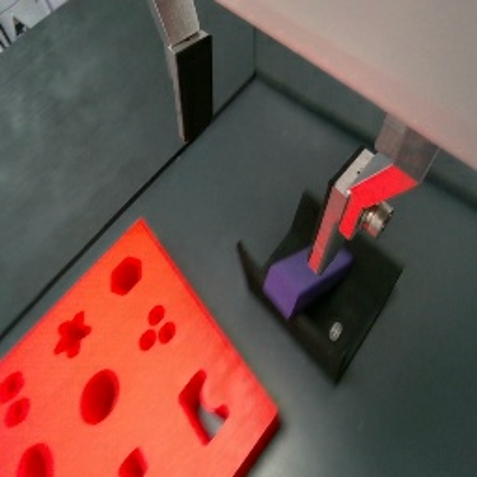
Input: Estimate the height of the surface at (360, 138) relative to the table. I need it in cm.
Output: 0.0 cm.
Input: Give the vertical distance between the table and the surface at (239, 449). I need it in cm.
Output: 4.9 cm.
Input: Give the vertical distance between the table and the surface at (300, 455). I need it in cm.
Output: 0.0 cm.
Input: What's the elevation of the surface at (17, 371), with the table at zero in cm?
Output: 4.9 cm.
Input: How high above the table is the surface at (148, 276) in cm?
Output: 5.0 cm.
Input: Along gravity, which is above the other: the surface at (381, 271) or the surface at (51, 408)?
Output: The surface at (51, 408).
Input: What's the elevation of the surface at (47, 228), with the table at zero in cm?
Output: 4.0 cm.
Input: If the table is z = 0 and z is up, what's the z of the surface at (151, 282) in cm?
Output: 4.9 cm.
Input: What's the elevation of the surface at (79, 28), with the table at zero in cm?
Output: 14.1 cm.
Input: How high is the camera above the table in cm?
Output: 30.7 cm.
